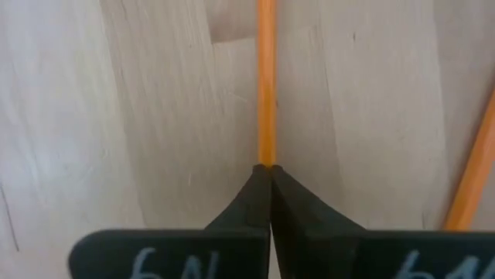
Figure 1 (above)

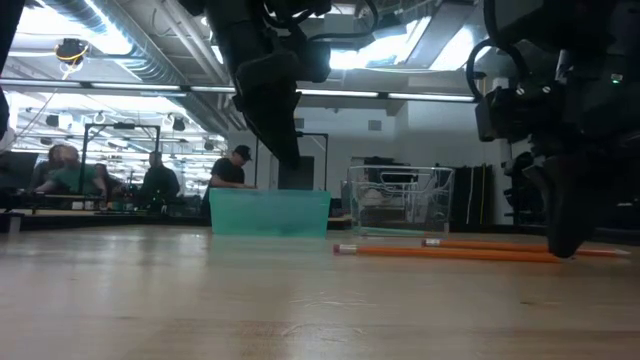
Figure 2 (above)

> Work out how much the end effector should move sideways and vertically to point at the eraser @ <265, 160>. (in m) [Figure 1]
left by 0.002 meters, up by 0.009 meters
